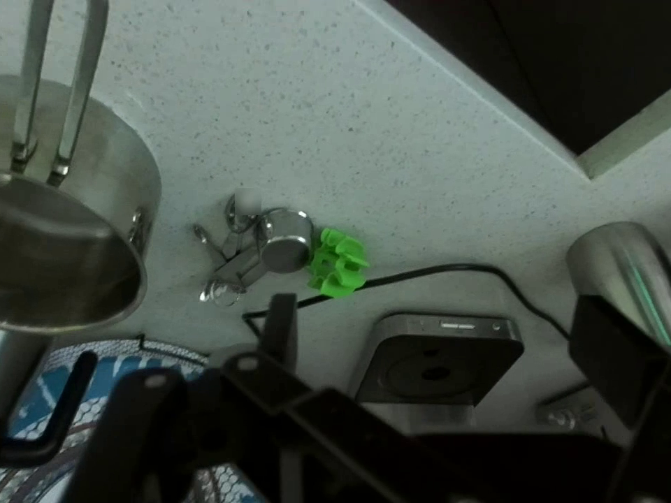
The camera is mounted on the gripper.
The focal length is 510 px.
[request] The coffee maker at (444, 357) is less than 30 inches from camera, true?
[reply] Yep
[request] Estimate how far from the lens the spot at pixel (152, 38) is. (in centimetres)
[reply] 32.8 centimetres
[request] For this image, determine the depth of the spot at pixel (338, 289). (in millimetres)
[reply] 474 millimetres
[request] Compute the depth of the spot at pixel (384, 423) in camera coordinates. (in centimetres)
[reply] 8.9 centimetres
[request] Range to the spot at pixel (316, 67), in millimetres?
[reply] 347 millimetres
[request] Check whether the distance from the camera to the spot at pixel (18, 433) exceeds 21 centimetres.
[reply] Yep
